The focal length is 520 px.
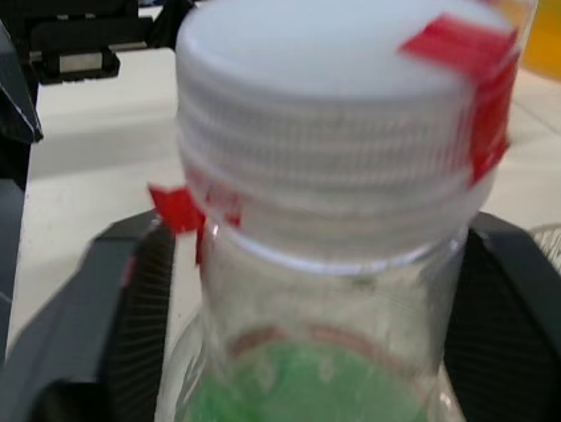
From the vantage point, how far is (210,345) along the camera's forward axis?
8.7 centimetres

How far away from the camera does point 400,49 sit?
0.198 ft

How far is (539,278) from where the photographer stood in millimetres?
69

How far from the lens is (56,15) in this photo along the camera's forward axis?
19.0 centimetres

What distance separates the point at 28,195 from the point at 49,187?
0.015m

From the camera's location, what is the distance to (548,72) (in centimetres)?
46.8

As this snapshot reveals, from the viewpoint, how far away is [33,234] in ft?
1.010

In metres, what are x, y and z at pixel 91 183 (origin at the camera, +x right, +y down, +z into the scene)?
(-0.131, -0.019, 0.349)

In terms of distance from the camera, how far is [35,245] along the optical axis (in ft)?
0.987

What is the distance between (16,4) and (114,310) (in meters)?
0.161

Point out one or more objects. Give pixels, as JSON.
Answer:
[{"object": "white cap", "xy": [338, 80]}]

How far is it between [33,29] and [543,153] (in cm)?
35.7

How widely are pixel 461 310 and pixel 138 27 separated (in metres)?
0.187

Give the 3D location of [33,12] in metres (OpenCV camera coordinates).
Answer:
(-0.092, -0.074, 0.184)

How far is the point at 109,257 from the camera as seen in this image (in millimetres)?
70
